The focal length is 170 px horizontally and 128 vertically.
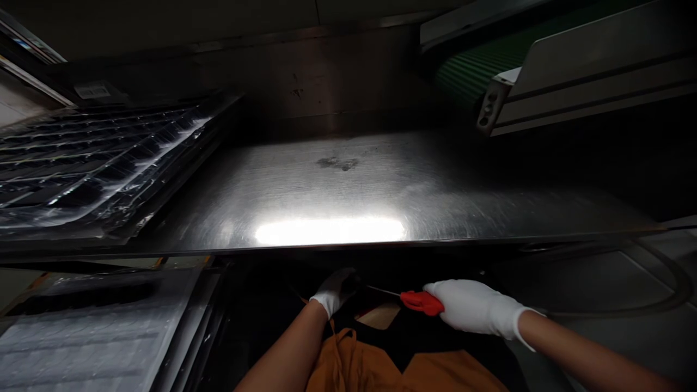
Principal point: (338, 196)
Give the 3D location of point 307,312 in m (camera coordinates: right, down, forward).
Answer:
(-0.060, 0.298, 0.336)

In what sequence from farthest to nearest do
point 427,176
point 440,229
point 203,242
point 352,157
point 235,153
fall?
point 235,153, point 352,157, point 427,176, point 203,242, point 440,229

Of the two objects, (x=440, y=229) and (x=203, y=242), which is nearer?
(x=440, y=229)

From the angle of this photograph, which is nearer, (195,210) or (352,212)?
(352,212)

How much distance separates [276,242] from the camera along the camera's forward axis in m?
0.255

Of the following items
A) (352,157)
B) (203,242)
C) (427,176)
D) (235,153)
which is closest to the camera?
(203,242)

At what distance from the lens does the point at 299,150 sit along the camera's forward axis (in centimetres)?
43.3

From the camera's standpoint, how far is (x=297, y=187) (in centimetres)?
33.1

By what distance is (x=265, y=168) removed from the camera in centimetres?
38.9

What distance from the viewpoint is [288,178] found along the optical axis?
0.354m

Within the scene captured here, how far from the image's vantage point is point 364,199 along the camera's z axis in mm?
292

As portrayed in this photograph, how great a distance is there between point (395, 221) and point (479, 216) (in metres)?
0.119

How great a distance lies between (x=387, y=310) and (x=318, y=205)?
0.403m

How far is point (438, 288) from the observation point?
0.294m

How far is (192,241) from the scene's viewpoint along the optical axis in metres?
0.272

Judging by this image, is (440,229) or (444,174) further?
(444,174)

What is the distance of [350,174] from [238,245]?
24.8 cm

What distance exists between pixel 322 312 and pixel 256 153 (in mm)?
498

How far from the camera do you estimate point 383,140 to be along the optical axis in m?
0.425

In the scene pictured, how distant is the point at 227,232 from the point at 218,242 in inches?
0.83

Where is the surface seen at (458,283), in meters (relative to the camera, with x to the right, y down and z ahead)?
(0.200, 0.191, 0.287)

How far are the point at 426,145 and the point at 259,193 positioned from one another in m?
0.391

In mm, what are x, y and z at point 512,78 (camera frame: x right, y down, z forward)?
(184, -166, 182)
